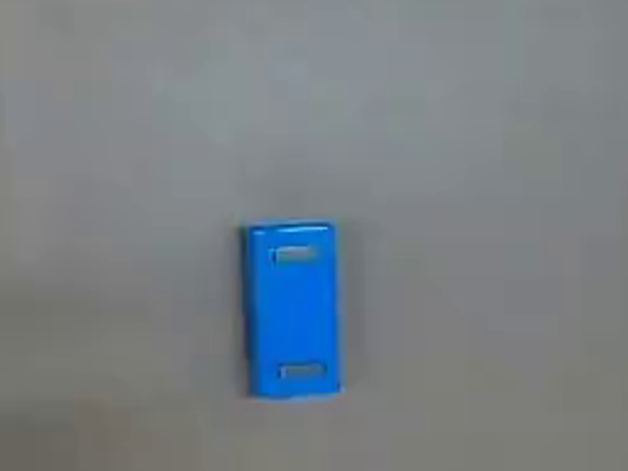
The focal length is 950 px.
how far away is the spot at pixel x=384, y=325 from the camera in this shot
Roughly is fine. Say it as you would aloud.
Sixty-three centimetres.
At what distance from the camera does the spot at pixel x=414, y=460 appear? Roughly is fine. Say it as you would aloud.
Sixty-four centimetres.
Report the point-to-point distance between the spot at pixel x=414, y=460 and the spot at pixel x=279, y=435. Roughly is fine. Say it as you would aloud.
Nine centimetres.
Tell me the distance from the camera to the spot at pixel x=531, y=420. Roughly is fine. Say it as you would aloud.
Sixty-five centimetres.
is the spot at pixel x=467, y=30 closer than 100 centimetres to the camera
Yes.
The spot at pixel x=248, y=255 is how far from the camera? Roughly is fine. Say it as you would aloud.
Sixty centimetres.
Can you tell how far the spot at pixel x=279, y=435 is from the camera? Roughly is fine. Say it as you would aloud.
Sixty-two centimetres.
Camera distance of the spot at pixel x=343, y=242? Roughly is fine. Say it as you would aloud.
Sixty-two centimetres.
